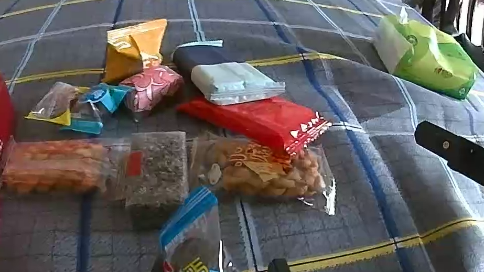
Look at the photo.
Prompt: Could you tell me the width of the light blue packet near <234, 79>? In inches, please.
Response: Maybe 2.4 in.

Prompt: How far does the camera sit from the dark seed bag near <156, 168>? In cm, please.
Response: About 19.1 cm.

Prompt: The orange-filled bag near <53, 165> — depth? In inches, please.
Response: Looks like 7.7 in.

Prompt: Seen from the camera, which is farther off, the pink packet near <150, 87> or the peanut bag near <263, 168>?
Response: The pink packet is further away.

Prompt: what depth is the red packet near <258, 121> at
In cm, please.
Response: Depth: 22.3 cm.

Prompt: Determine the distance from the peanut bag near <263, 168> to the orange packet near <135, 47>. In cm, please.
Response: My estimate is 14.8 cm.

